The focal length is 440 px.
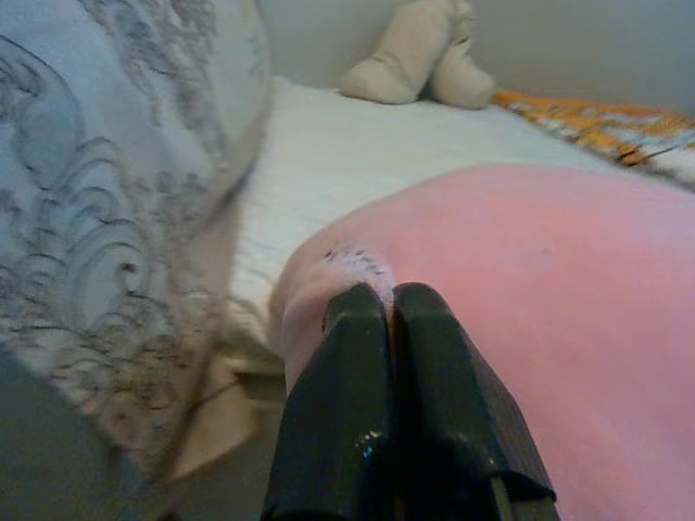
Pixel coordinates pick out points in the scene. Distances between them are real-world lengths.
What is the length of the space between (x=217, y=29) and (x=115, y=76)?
14.82 inches

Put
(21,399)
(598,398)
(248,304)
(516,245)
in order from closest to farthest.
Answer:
1. (598,398)
2. (516,245)
3. (21,399)
4. (248,304)

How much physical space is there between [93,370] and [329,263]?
22.9 cm

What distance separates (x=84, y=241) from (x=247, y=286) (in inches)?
9.14

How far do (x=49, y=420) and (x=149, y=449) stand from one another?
0.272ft

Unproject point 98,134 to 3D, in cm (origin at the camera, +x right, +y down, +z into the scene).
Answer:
(-16.5, -8.2, 29.0)

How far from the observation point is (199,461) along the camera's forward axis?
0.405 metres

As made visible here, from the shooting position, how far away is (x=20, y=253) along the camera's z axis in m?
0.230

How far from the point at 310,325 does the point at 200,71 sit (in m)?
0.520

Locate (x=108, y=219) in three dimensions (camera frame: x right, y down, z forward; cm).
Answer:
(-15.7, -2.6, 28.7)

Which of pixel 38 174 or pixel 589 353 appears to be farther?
pixel 38 174

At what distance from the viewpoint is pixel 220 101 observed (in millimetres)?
601

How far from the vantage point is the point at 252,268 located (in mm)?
519

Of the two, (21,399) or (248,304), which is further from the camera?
(248,304)

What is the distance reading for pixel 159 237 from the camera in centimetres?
35.6

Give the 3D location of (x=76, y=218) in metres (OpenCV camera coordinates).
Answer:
(-0.161, -0.025, 0.261)

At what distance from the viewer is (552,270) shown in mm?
141

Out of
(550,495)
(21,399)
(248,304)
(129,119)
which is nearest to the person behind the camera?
(550,495)

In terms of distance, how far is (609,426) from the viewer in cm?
9.5

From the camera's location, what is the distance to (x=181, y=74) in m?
0.464

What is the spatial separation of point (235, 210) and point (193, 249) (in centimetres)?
19.9

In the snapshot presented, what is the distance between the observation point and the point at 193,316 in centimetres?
39.6

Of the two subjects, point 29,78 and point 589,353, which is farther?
point 29,78
